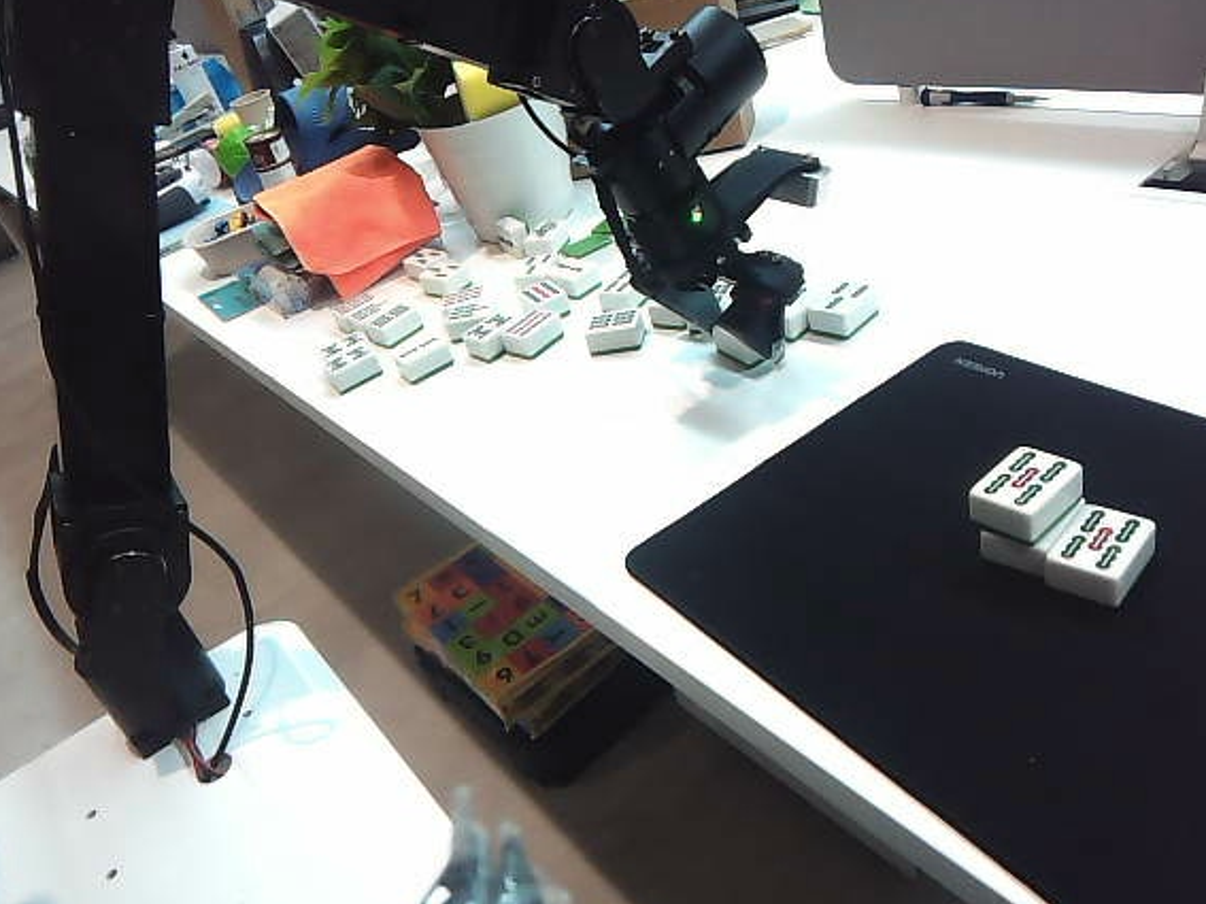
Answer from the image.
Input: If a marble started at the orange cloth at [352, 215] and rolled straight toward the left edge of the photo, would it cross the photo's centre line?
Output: no
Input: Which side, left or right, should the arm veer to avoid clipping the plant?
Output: right
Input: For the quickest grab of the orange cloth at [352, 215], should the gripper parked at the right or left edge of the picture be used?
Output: left
